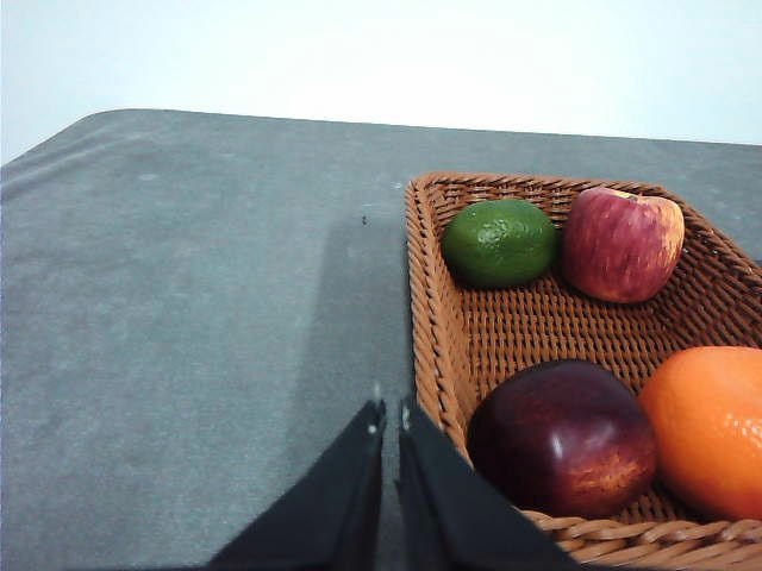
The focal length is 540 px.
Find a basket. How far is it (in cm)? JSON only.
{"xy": [474, 338], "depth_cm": 32.0}
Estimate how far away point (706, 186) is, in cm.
59.0
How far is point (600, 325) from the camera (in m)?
0.341
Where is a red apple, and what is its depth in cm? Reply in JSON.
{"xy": [623, 237], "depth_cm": 32.2}
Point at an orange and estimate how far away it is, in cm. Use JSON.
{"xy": [703, 397], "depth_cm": 21.2}
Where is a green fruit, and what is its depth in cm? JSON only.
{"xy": [498, 243], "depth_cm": 33.6}
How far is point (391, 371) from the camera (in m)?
0.309
